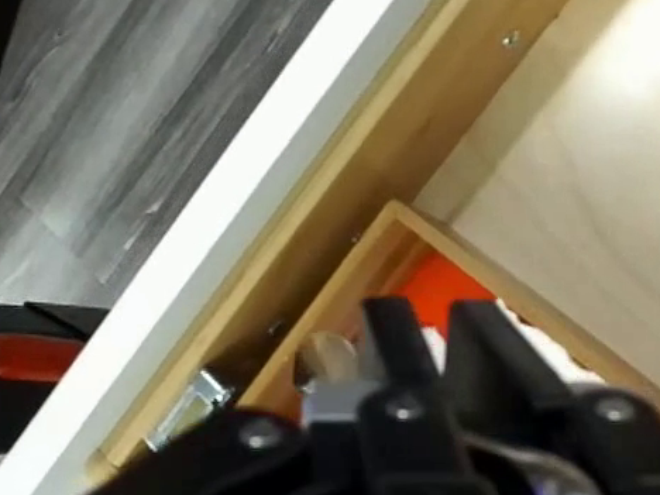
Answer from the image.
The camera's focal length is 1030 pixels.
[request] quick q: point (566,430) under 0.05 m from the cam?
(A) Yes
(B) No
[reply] (B) No
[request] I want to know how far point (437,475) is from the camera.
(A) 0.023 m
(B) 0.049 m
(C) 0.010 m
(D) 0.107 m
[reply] (D) 0.107 m
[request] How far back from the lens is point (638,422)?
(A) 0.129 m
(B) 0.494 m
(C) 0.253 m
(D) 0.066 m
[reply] (A) 0.129 m
